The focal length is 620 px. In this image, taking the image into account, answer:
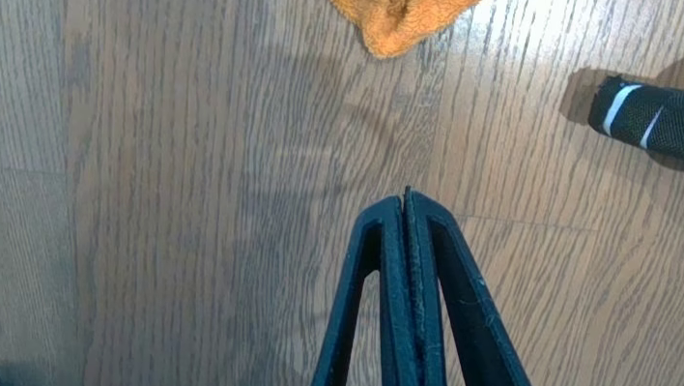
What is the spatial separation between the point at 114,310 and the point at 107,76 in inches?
6.89

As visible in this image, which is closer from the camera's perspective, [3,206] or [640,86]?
[640,86]

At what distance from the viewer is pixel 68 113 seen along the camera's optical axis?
430 mm

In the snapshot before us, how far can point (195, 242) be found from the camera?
452 mm

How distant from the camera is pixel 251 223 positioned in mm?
446

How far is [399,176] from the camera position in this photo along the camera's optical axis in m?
0.433

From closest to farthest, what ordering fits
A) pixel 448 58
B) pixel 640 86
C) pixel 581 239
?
pixel 640 86 → pixel 448 58 → pixel 581 239

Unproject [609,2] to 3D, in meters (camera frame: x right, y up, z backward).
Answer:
(0.168, 0.120, -0.398)

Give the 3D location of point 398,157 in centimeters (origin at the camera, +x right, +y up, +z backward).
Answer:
(3.8, 2.4, -42.9)

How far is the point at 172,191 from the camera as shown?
1.451ft

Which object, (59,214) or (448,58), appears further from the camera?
(59,214)

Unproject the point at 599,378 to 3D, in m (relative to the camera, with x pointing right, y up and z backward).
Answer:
(0.202, -0.146, -0.476)

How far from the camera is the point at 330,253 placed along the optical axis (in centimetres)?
45.1

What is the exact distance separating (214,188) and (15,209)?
14.9 centimetres

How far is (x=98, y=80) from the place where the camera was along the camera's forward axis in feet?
1.385

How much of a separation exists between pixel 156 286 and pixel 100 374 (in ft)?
0.314

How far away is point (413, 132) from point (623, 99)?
133 millimetres

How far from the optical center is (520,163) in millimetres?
428

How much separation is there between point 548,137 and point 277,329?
0.241 m

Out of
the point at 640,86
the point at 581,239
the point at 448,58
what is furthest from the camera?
the point at 581,239

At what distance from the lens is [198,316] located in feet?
1.542

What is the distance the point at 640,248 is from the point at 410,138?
0.615 ft

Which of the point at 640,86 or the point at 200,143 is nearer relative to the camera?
the point at 640,86
